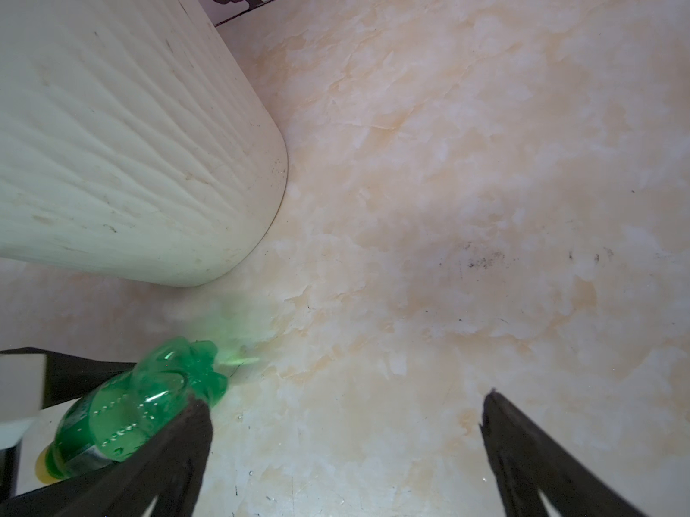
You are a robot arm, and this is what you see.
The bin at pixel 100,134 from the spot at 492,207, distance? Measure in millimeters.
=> Best guess: 260mm.
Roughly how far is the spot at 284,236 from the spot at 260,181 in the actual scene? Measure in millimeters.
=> The distance is about 55mm.
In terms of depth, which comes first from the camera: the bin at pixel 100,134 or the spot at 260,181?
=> Going with the bin at pixel 100,134.
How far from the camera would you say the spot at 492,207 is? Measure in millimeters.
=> Roughly 231mm.
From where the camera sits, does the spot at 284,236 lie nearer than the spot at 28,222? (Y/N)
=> N
